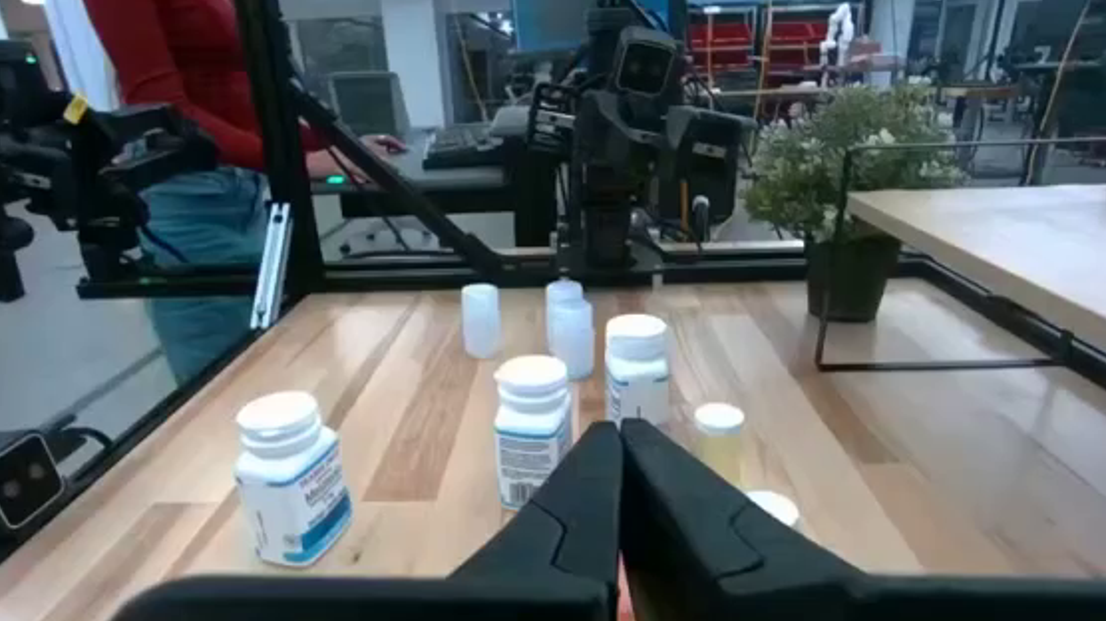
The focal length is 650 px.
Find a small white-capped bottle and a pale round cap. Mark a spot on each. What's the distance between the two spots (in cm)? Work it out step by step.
Small white-capped bottle: pixel (295, 494), depth ≈ 33.3 cm
Pale round cap: pixel (719, 416), depth ≈ 35.8 cm
Gap in the image plane ≈ 22.9 cm
Depth gap = 35.8 - 33.3 = 2.5 cm
Total distance = sqrt(gap in the image plane^2 + depth gap^2) = sqrt(22.9^2 + 2.5^2) = 23.0 cm
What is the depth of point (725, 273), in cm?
77.6
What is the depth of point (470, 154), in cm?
124.5
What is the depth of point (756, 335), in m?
0.623
